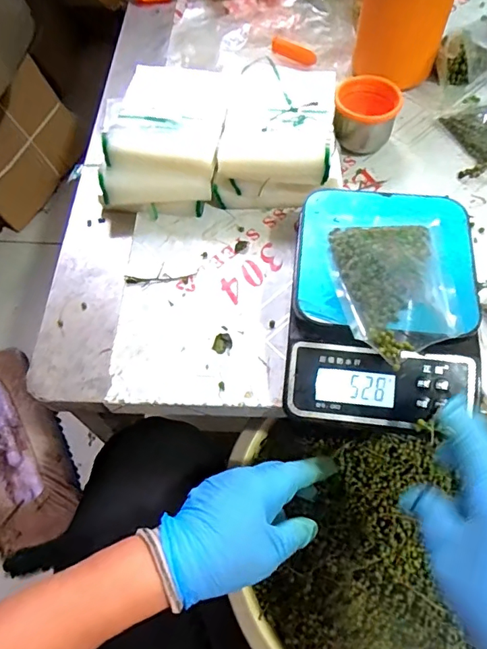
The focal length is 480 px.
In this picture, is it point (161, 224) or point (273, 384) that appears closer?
point (273, 384)

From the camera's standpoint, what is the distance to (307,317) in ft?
1.25

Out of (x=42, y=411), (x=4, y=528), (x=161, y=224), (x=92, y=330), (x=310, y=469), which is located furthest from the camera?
(x=42, y=411)

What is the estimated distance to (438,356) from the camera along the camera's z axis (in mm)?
381

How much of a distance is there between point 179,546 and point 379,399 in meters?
0.19

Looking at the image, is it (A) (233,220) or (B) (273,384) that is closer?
(B) (273,384)

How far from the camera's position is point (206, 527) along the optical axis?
33.0 cm

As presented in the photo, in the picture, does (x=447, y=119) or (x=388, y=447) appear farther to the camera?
(x=447, y=119)

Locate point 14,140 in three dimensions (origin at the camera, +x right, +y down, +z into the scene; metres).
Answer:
(-0.472, -0.379, 0.984)

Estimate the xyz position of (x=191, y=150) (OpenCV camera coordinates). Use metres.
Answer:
(-0.051, -0.172, 0.472)

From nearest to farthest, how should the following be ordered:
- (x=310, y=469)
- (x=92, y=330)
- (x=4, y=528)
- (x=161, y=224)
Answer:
(x=310, y=469) → (x=92, y=330) → (x=161, y=224) → (x=4, y=528)

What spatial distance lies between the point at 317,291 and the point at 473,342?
130mm

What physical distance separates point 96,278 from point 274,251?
0.582 ft

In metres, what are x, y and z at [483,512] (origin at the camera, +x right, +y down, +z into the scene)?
(0.127, 0.099, 0.252)

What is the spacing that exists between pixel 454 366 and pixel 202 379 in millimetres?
205

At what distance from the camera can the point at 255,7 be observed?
647mm

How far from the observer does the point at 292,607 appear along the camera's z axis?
42.1 cm

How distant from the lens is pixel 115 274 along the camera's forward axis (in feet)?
1.53

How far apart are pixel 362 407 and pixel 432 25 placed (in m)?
0.46

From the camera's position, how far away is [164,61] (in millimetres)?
645

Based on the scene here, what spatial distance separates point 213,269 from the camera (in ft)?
1.54

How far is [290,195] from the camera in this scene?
48.7 centimetres

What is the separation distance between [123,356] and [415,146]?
397mm
